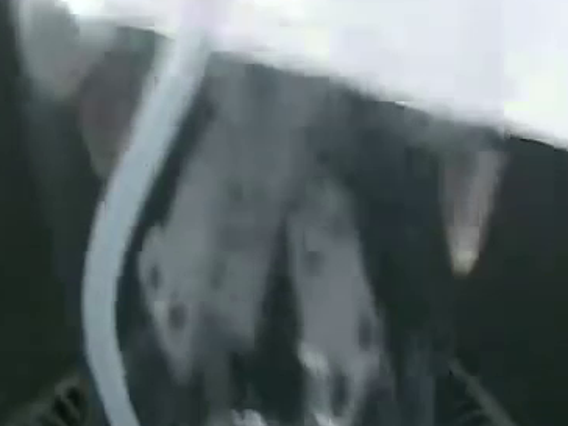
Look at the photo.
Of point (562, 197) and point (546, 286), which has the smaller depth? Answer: Point (546, 286) is nearer.
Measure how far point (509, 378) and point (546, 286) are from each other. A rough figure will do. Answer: About 4cm apart.
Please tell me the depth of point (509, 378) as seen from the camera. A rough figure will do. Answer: Maybe 16cm.
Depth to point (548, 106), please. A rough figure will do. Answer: 30cm.
